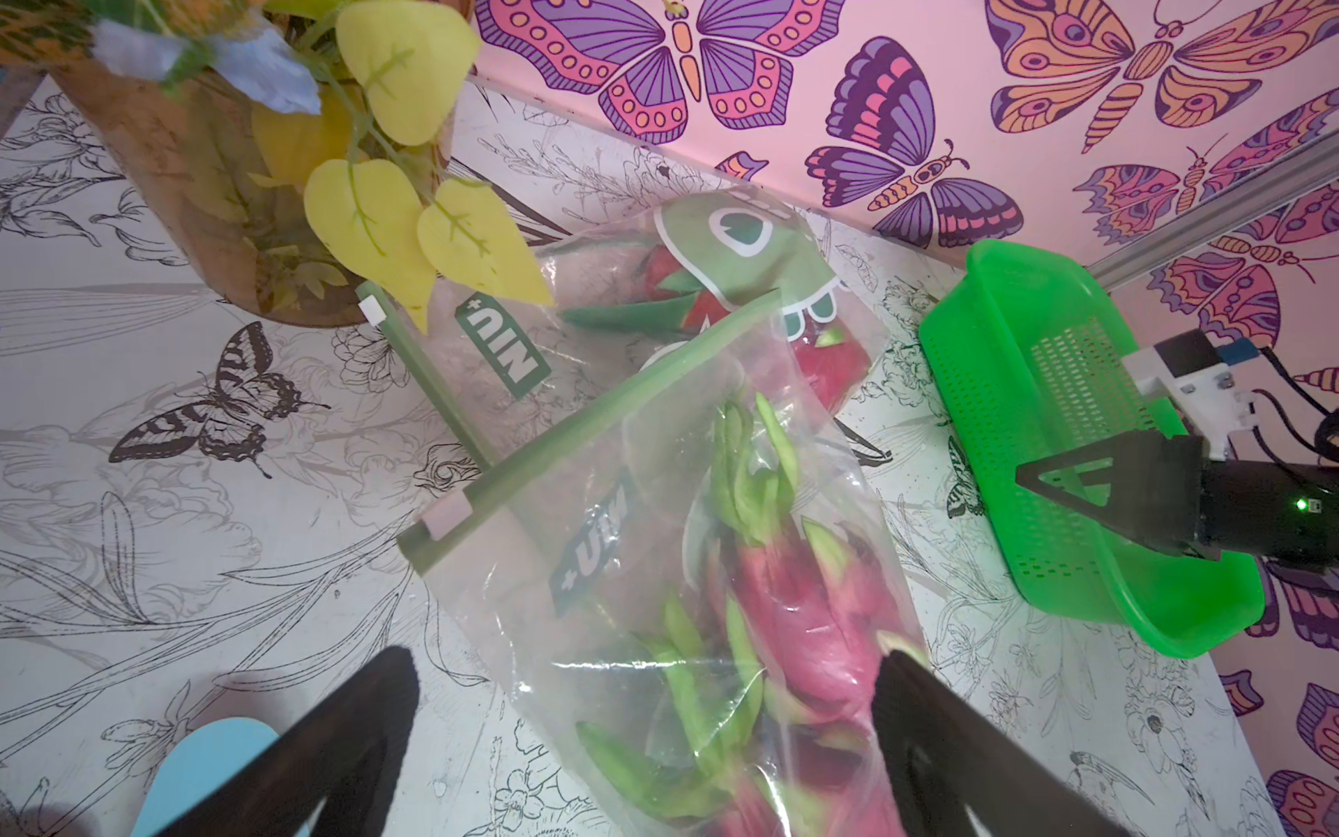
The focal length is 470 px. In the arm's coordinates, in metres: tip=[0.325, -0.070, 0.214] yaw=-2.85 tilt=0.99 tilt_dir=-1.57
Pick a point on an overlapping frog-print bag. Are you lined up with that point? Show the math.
Overlapping frog-print bag: at (739, 245)
Where the gripper would land if lowered straight down: (503, 666)
Offset right in the picture ≈ 0.105 m
Offset up in the picture ≈ 0.229 m
Picture right, in the arm's axes = (cos(yaw), sin(yaw)) = (cos(-2.85), sin(-2.85)) = (-0.958, -0.287)
Picture up, in the arm's axes = (-sin(yaw), cos(yaw)) = (0.287, -0.958)
Move = offset right × picture right + offset up × picture up = 0.105 × (-0.958, -0.287) + 0.229 × (0.287, -0.958) = (-0.035, -0.250) m
New position = tip + move = (0.325, -0.070) + (-0.035, -0.250) = (0.290, -0.320) m
Length of the move = √((-0.035)² + (-0.250)²) = 0.252 m
Lined up (within 0.02 m)? 0.252 ≥ 0.02, so no
